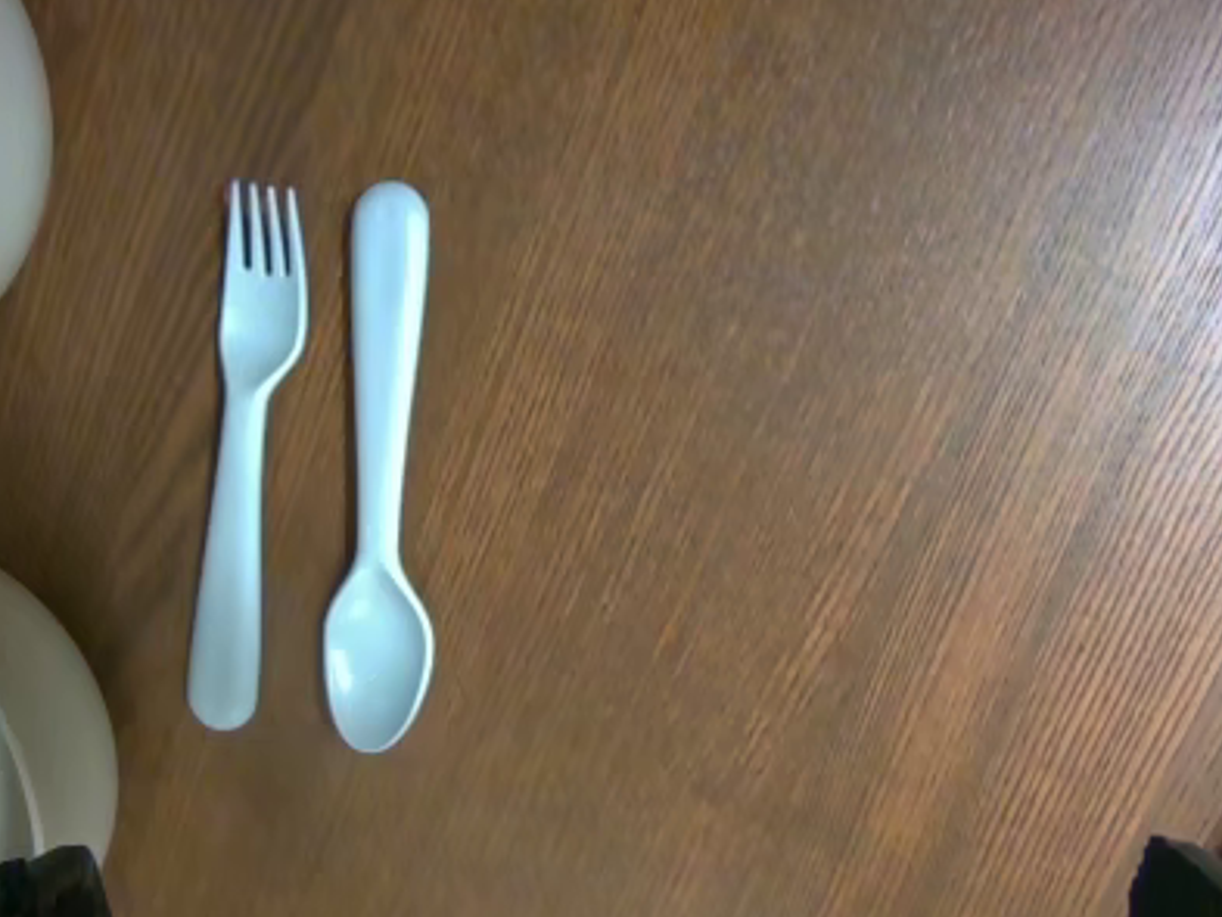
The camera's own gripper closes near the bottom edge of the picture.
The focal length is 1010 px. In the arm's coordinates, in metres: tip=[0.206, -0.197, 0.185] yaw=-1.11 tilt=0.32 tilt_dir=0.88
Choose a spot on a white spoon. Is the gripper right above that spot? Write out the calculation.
White spoon: pixel (377, 626)
Where the gripper would land: (691, 561)
Error right in the picture ≈ -0.090 m
Error up in the picture ≈ -0.020 m
Picture right, in the arm's axes = (cos(yaw), sin(yaw)) = (cos(-1.11), sin(-1.11)) = (0.445, -0.896)
Picture up, in the arm's axes = (-sin(yaw), cos(yaw)) = (0.896, 0.445)
Move = error right × picture right + error up × picture up = -0.090 × (0.445, -0.896) + (-0.020) × (0.896, 0.445) = (-0.058, 0.072) m
New position = tip + move = (0.206, -0.197) + (-0.058, 0.072) = (0.148, -0.125) m
Length of the move = √((-0.058)² + 0.072²) = 0.092 m
Lined up (within 0.02 m)? 0.092 ≥ 0.02, so no
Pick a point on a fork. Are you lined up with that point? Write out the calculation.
Fork: pixel (262, 331)
Where the gripper would land: (691, 561)
Error right in the picture ≈ -0.123 m
Error up in the picture ≈ 0.065 m
Picture right, in the arm's axes = (cos(yaw), sin(yaw)) = (cos(-1.11), sin(-1.11)) = (0.445, -0.896)
Picture up, in the arm's axes = (-sin(yaw), cos(yaw)) = (0.896, 0.445)
Move = error right × picture right + error up × picture up = -0.123 × (0.445, -0.896) + 0.065 × (0.896, 0.445) = (0.004, 0.139) m
New position = tip + move = (0.206, -0.197) + (0.004, 0.139) = (0.210, -0.058) m
Length of the move = √(0.004² + 0.139²) = 0.139 m
Lined up (within 0.02 m)? 0.139 ≥ 0.02, so no
